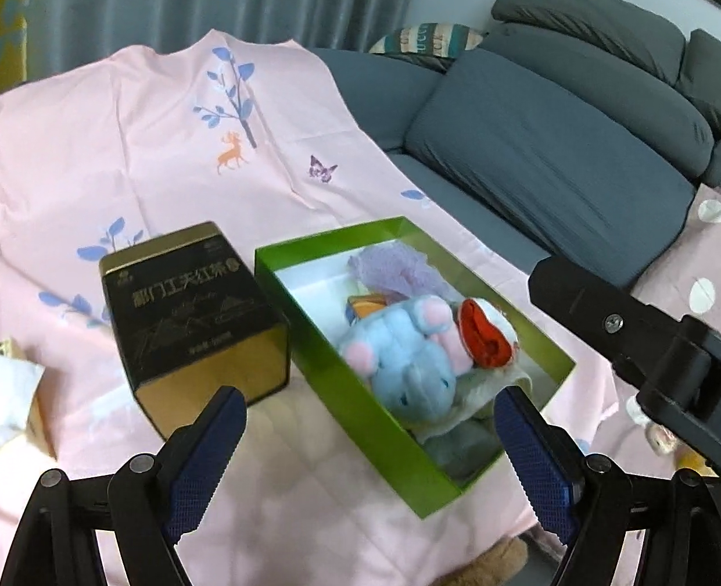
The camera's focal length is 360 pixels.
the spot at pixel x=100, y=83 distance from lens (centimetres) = 40.6
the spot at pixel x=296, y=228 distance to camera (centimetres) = 47.2
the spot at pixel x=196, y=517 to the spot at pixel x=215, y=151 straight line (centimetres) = 57.9
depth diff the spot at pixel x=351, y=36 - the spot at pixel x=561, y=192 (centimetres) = 47.5
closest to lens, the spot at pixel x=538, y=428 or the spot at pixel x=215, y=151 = spot at pixel x=538, y=428
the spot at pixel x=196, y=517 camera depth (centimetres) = 7.2
